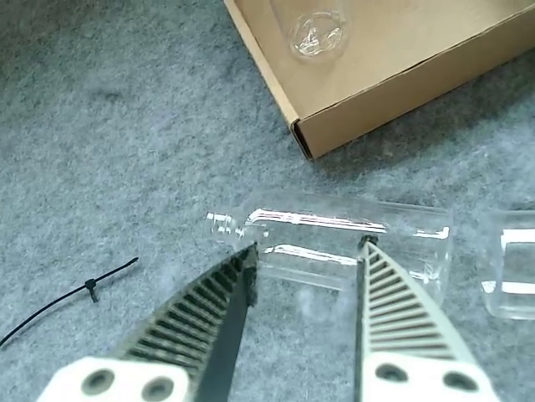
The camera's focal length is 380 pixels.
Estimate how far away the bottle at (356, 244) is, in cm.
19.6
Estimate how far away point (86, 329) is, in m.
0.22
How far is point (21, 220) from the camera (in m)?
0.27
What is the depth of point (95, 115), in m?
0.28
